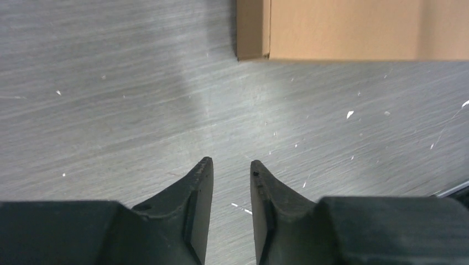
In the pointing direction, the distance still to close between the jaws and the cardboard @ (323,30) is 10.2 centimetres.
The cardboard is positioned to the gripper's right.
